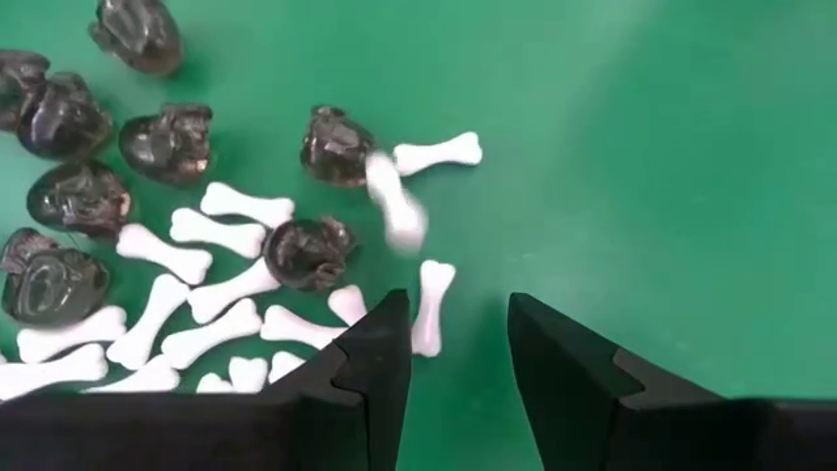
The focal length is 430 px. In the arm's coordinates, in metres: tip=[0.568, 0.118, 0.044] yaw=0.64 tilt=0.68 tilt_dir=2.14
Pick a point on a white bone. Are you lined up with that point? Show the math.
White bone: pixel (430, 308)
Where the gripper would land if lowered straight down: (458, 313)
Offset right in the image ≈ -0.007 m
Offset up in the image ≈ 0.002 m
Image right, in the arm's axes = (cos(yaw), sin(yaw)) = (cos(0.64), sin(0.64)) = (0.802, 0.597)
Image up, in the arm's axes = (-sin(yaw), cos(yaw)) = (-0.597, 0.802)
Move = offset right × image right + offset up × image up = -0.007 × (0.802, 0.597) + 0.002 × (-0.597, 0.802) = (-0.007, -0.003) m
New position = tip + move = (0.568, 0.118) + (-0.007, -0.003) = (0.561, 0.115) m
Distance to move = √((-0.007)² + (-0.003)²) = 0.008 m
Lined up (within 0.02 m)? 0.008 < 0.02, so yes
